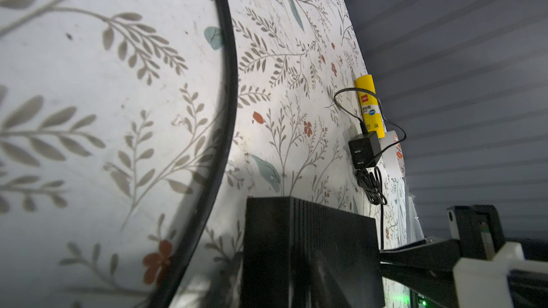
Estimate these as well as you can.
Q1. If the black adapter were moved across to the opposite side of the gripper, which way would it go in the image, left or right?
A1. left

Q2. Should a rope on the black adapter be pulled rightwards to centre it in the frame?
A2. no

